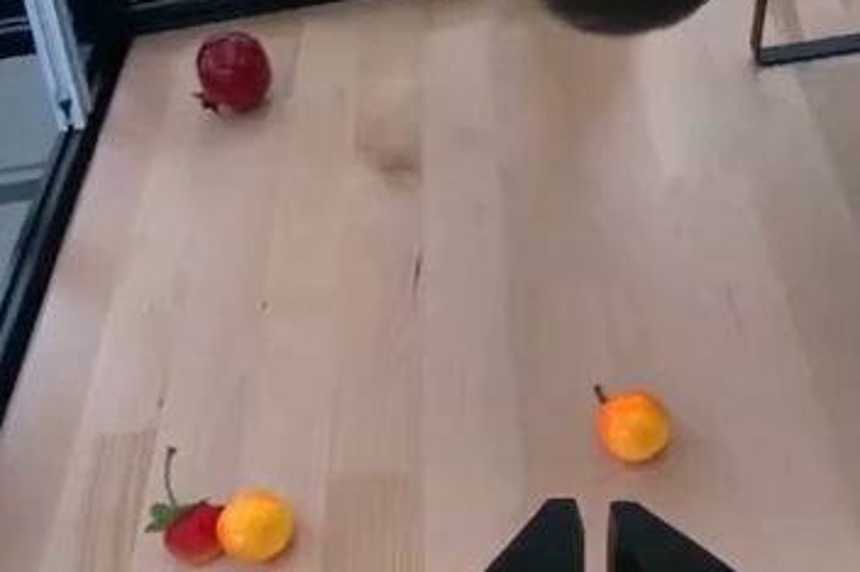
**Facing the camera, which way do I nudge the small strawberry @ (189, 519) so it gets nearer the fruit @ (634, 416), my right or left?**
Left.

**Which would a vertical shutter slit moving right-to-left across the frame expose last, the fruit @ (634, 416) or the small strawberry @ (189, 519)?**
The small strawberry.

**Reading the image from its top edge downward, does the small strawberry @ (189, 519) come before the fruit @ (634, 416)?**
No.

